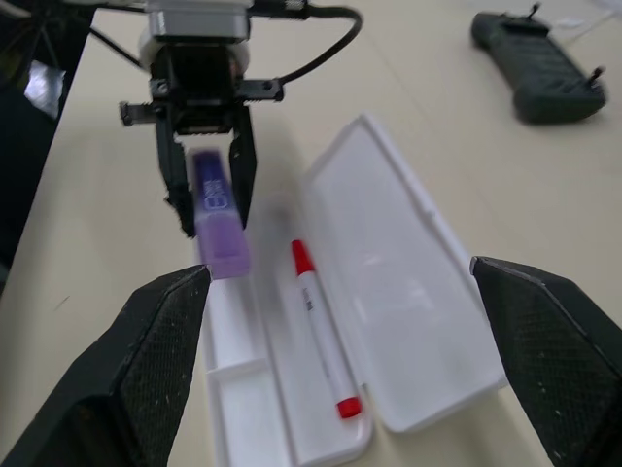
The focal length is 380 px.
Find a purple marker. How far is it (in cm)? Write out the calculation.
Location: (224, 248)
Endpoints: (195, 217), (236, 210)
Span in the image = sqrt((236 - 195)^2 + (217 - 210)^2) = 42 px
Actual span ≈ 2.3 cm
Depth = focal length * actual span / span in the image = 380 * 2.3 / 42 = 20.8 cm
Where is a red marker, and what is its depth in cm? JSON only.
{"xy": [333, 362], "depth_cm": 23.5}
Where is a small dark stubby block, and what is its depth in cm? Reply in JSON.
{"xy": [121, 391], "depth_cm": 5.6}
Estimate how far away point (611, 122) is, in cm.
41.7
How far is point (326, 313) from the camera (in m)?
0.253
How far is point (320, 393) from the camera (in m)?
0.230
